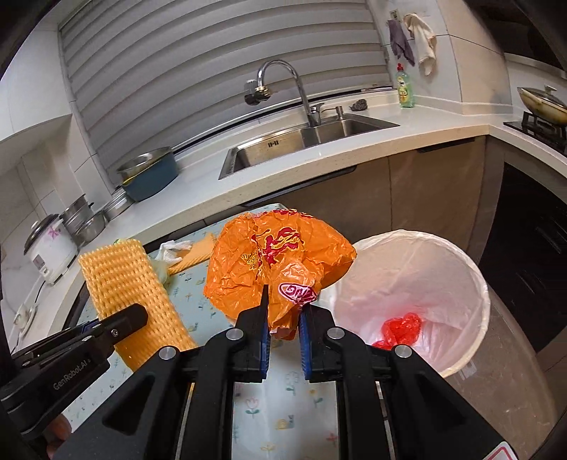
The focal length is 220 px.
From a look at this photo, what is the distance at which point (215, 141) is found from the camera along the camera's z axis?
35.94 inches

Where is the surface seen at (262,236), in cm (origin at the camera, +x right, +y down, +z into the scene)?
(-1.4, -0.1, 13.3)

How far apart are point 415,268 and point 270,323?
35.6 cm

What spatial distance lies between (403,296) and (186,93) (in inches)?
44.44

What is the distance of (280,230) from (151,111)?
1107 mm

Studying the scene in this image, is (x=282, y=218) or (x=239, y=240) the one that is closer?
(x=282, y=218)

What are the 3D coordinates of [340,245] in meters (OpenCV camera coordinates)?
(0.030, 0.004, 0.117)

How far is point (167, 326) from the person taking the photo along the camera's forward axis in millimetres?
150

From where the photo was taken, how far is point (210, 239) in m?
0.43

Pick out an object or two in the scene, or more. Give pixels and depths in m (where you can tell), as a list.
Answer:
- crumpled orange plastic bag [276, 262]: 0.109 m
- white-lined trash bin [418, 276]: 0.351 m
- foam net [124, 283]

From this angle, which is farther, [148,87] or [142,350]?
[148,87]

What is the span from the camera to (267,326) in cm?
8.4

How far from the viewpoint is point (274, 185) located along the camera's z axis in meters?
0.49

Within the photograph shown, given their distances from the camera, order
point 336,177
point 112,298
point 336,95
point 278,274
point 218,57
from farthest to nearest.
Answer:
point 336,95, point 218,57, point 336,177, point 112,298, point 278,274

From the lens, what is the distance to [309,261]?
0.337 ft

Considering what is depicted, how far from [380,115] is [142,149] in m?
1.12

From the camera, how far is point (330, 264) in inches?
4.21

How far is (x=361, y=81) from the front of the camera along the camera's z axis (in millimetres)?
876
